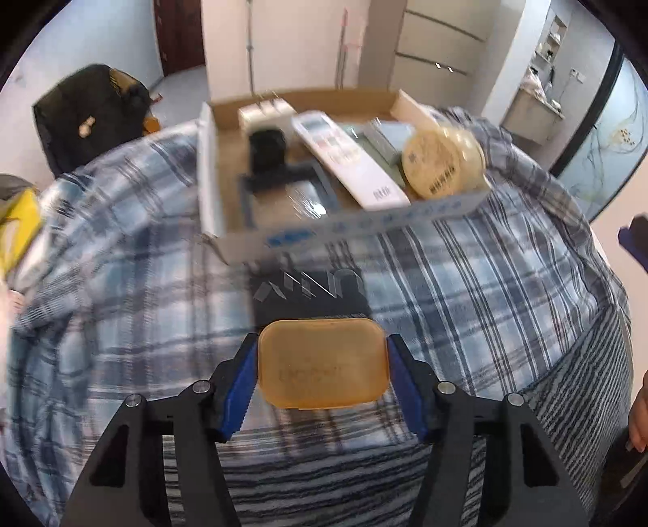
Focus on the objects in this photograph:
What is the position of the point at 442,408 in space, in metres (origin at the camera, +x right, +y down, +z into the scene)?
(0.038, 0.043, 0.065)

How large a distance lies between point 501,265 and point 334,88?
0.258 metres

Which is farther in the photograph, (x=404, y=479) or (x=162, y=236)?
(x=162, y=236)

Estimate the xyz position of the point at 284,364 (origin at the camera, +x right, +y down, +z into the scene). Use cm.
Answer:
(-1.7, 3.9, 10.1)

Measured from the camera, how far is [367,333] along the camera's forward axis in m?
0.108

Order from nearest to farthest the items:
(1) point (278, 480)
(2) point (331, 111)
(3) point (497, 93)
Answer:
(1) point (278, 480) → (2) point (331, 111) → (3) point (497, 93)

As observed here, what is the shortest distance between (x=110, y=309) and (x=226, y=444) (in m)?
0.127

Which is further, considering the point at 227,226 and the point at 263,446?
the point at 227,226

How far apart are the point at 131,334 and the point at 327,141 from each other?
0.224m

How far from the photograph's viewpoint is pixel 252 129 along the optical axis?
0.178 meters

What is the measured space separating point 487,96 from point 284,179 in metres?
1.733

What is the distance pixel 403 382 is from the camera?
8.4cm

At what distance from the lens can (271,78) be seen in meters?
1.134

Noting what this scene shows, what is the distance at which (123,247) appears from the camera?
14.4 centimetres

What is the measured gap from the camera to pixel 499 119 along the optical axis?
46.76 inches

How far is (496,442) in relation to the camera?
0.050m

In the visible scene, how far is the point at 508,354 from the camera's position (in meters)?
0.150

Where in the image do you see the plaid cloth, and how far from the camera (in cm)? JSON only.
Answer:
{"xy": [466, 284], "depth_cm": 17.7}
